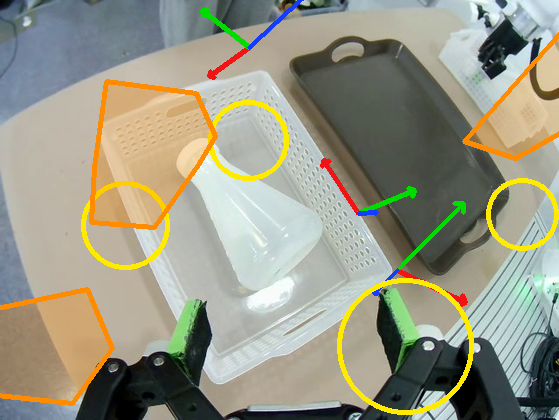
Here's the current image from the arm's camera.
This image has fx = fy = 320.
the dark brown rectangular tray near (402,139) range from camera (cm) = 48.1
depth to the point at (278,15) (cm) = 163.2
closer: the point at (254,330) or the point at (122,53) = point at (254,330)
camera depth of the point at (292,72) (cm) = 44.1
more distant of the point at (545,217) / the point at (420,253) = point at (545,217)
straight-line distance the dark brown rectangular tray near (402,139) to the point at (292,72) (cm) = 20.7
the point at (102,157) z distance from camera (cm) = 36.2
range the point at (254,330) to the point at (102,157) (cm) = 28.8
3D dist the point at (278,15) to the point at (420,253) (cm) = 175.9
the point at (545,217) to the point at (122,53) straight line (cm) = 202.5
